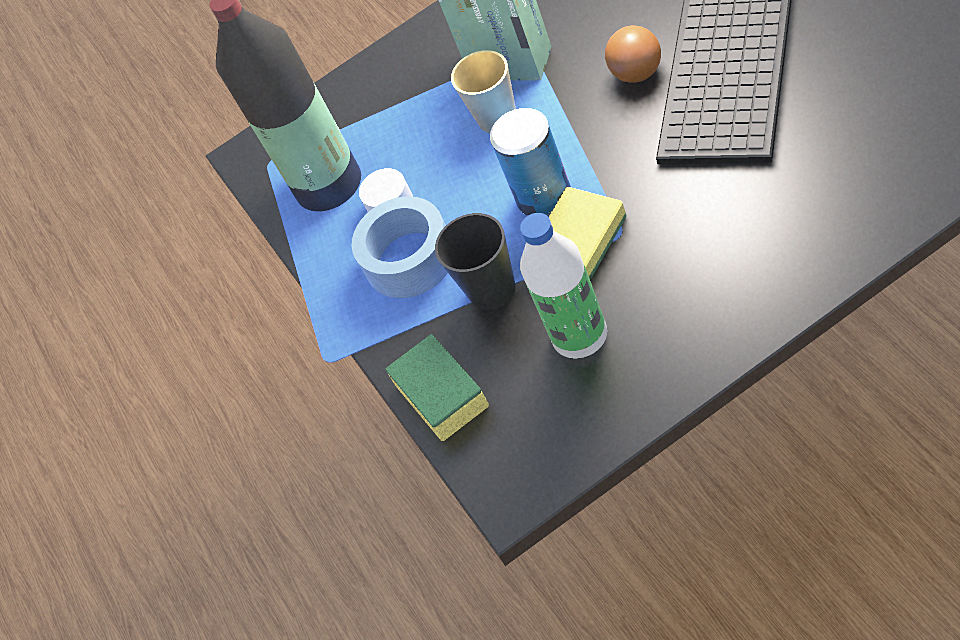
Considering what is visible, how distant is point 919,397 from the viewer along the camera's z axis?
7.057 ft

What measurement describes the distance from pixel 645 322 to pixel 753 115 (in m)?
0.285

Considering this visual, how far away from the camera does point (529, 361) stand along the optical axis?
1495 mm

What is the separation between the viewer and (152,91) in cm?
306.0

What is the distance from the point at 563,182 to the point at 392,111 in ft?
0.984

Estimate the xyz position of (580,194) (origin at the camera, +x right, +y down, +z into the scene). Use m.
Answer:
(0.113, -0.141, 1.565)

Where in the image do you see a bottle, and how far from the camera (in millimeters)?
(284, 107), 1554 millimeters

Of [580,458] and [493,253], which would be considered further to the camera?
[493,253]

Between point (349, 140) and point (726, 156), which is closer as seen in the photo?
point (726, 156)

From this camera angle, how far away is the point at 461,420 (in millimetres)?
1462

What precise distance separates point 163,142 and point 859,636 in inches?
69.57

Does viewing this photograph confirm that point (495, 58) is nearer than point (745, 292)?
No

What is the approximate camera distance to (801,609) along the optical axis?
2019 millimetres

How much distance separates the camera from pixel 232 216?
2.779 meters

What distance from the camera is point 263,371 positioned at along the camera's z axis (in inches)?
99.95

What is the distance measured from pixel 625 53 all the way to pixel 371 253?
1.240 ft

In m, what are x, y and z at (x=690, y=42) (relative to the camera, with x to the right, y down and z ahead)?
(0.252, -0.332, 1.663)

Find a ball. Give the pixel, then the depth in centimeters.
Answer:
[633,54], 162.3 centimeters

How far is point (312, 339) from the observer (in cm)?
254.8
